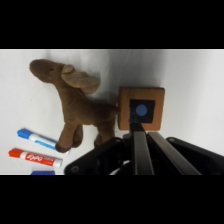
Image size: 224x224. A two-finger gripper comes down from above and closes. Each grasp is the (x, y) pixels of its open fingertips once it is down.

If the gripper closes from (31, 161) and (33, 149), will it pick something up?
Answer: Yes

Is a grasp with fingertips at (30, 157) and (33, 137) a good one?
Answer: No

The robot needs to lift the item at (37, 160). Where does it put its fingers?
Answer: [[35, 163], [37, 150]]

